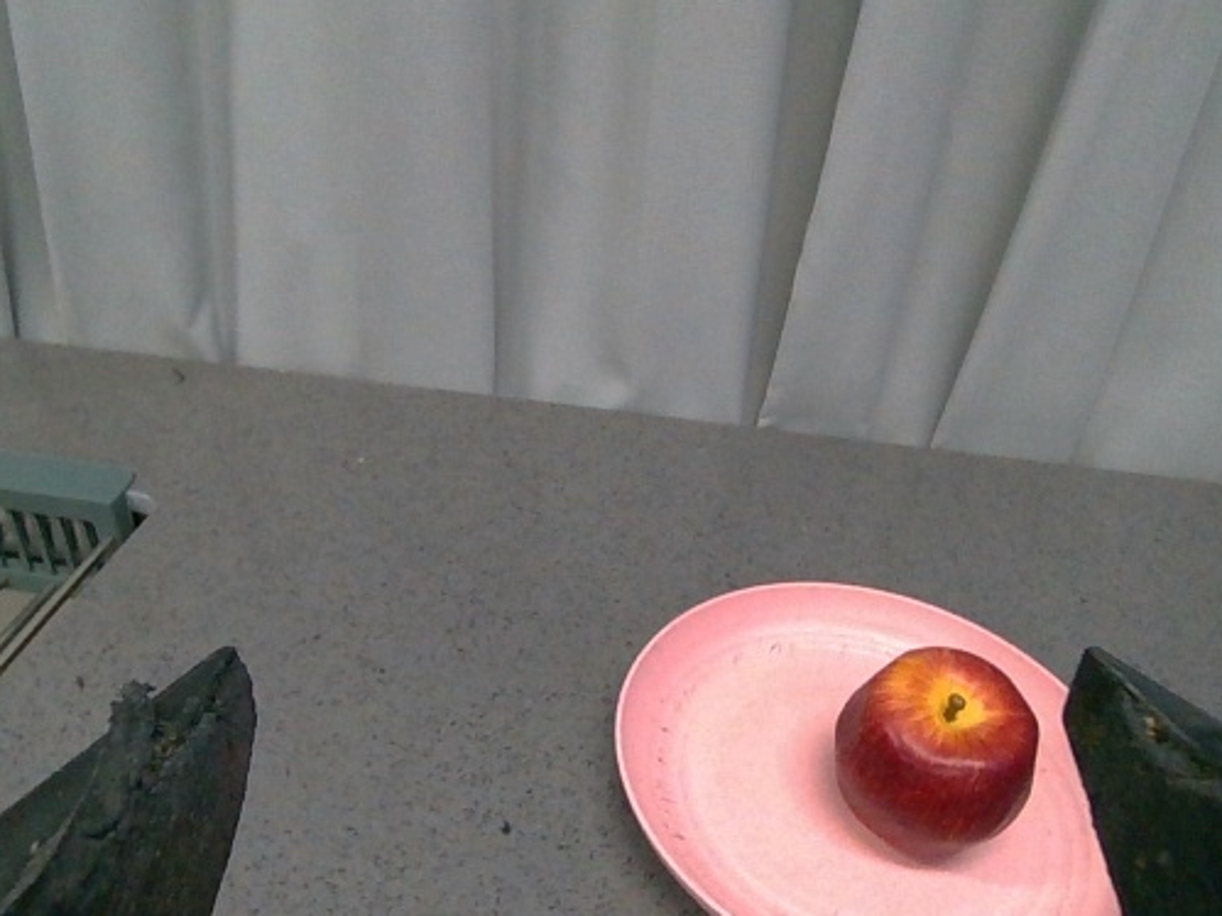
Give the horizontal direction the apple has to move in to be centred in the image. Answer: left
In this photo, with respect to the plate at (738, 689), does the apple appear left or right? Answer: right
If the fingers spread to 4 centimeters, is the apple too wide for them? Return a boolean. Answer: True
